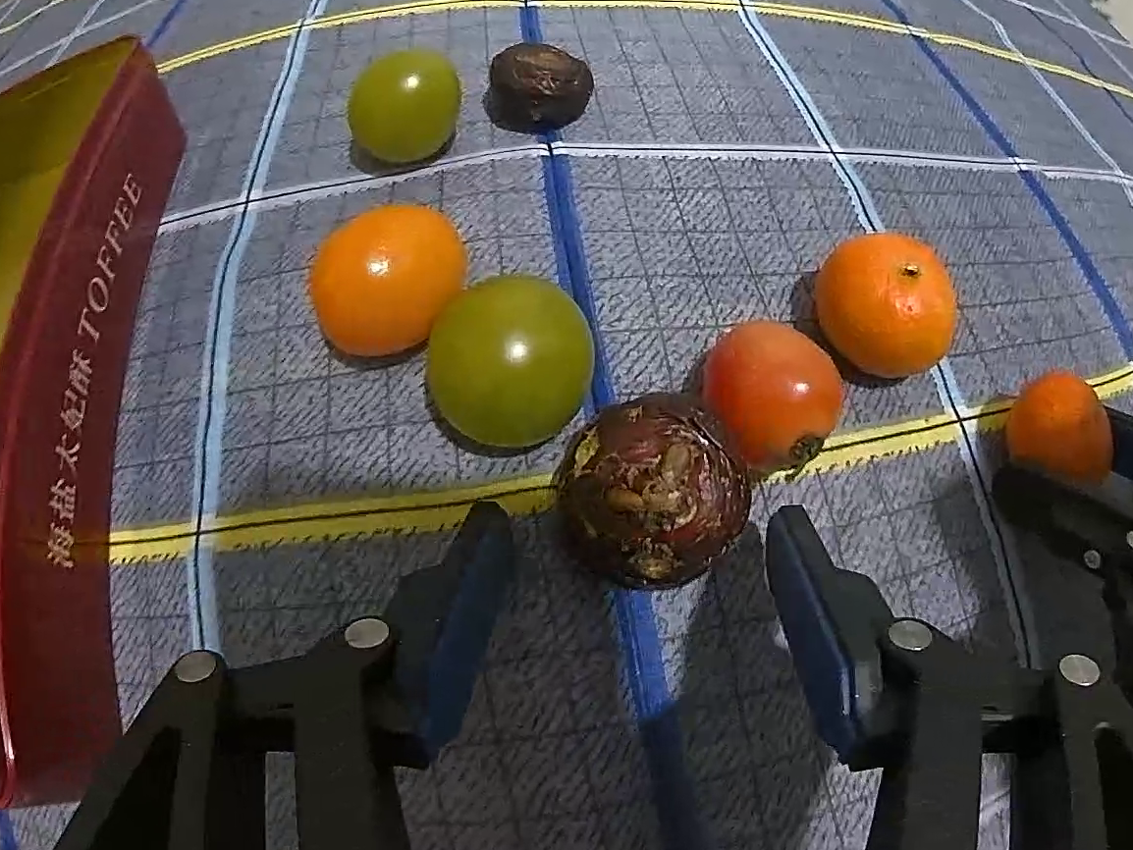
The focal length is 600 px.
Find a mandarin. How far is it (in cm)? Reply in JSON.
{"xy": [887, 304], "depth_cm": 13.8}
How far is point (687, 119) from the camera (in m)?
0.204
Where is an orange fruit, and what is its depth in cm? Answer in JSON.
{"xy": [389, 280], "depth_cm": 12.4}
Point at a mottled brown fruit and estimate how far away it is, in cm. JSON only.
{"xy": [654, 491], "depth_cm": 10.4}
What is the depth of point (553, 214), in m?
0.172
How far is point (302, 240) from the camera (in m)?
0.158
